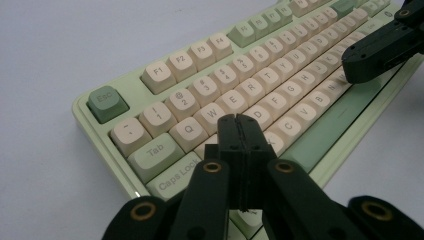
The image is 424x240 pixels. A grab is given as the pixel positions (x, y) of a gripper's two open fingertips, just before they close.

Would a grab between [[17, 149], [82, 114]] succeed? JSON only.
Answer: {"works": false, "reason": "misses"}

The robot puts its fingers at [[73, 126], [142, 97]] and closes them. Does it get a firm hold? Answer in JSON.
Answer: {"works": true}

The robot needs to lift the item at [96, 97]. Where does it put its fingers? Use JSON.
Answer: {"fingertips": [[74, 121], [131, 88]]}

